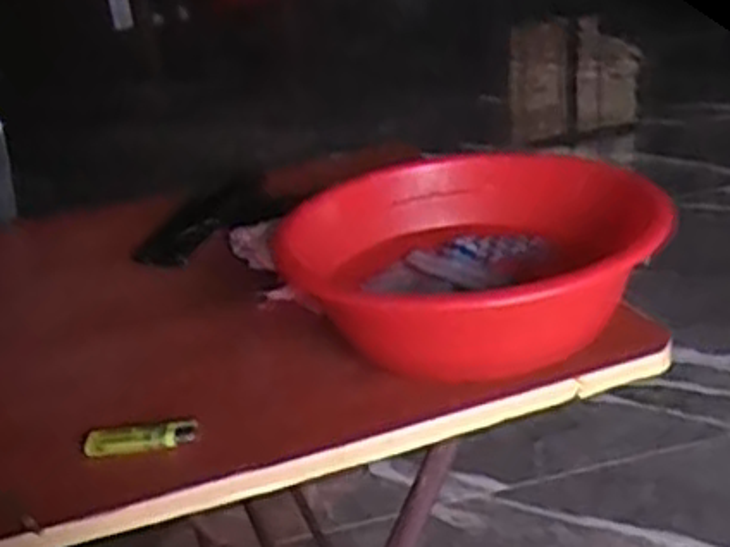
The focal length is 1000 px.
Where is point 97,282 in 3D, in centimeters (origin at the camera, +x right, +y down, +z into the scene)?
(-24.7, 0.9, 91.3)

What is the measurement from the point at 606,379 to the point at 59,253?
1.611 ft

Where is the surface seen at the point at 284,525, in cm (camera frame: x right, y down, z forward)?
(-9.2, 29.1, 114.8)

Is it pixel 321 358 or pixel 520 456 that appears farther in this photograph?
pixel 520 456

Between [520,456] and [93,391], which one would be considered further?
[520,456]

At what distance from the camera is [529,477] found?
123.1 centimetres

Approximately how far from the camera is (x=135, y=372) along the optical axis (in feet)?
2.429

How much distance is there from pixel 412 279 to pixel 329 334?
0.083 metres

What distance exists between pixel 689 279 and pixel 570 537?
61.2 cm

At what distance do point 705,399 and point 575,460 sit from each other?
0.727ft

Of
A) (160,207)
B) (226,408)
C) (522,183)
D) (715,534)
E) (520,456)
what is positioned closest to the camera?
(226,408)

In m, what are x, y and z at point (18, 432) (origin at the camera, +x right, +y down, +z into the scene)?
(-0.247, 0.114, 0.704)

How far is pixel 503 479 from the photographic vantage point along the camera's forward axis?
1.230 meters

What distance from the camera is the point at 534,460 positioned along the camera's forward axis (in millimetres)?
1257

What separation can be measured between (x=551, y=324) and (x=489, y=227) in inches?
6.72

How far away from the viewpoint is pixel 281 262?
79.0cm

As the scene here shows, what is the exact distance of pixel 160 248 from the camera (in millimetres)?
906

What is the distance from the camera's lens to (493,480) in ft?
4.025

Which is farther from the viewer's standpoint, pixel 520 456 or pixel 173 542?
pixel 520 456

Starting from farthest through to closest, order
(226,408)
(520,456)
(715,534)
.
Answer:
(520,456)
(715,534)
(226,408)

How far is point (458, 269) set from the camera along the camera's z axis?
2.715 ft

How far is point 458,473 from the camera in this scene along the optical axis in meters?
1.236

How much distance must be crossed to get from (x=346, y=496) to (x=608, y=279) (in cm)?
59.8
